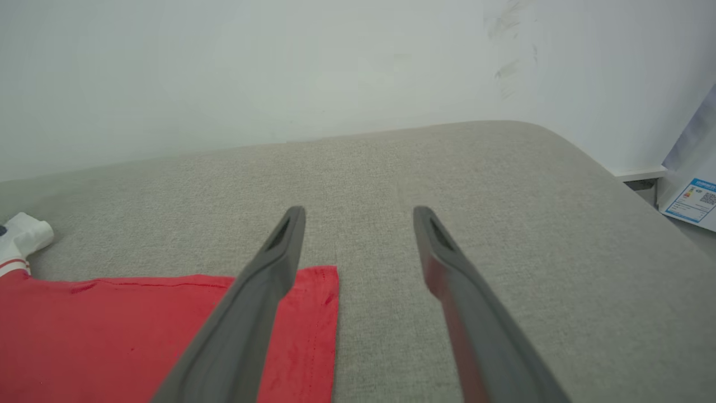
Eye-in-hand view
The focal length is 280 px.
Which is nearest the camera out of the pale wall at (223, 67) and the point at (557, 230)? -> point at (557, 230)
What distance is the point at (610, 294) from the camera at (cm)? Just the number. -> 18.6
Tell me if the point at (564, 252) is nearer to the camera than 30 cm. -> yes
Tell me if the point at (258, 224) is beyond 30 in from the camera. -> no
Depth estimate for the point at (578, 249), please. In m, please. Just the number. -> 0.216
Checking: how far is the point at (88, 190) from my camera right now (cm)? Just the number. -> 35.3
